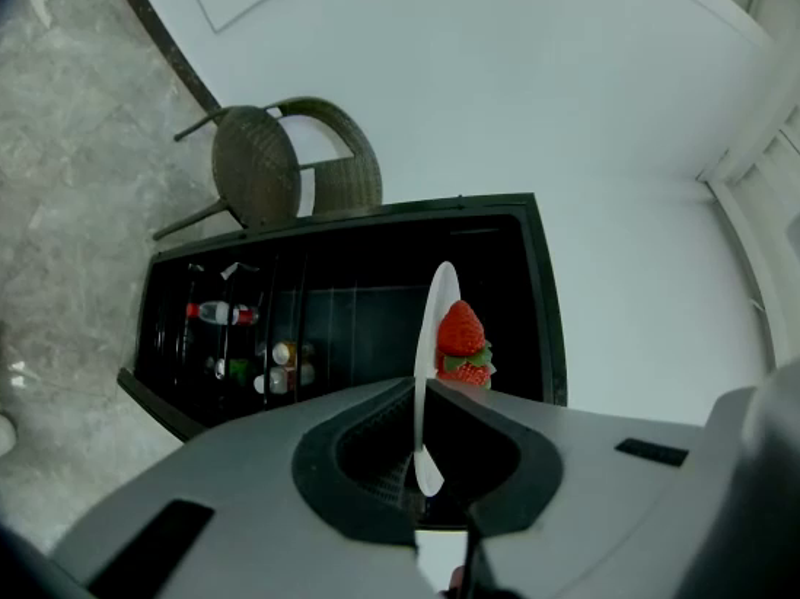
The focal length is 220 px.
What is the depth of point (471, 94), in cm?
63.5
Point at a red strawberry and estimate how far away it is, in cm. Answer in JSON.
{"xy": [462, 330], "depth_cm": 13.5}
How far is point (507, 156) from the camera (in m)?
0.857
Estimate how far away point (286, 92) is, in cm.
58.6
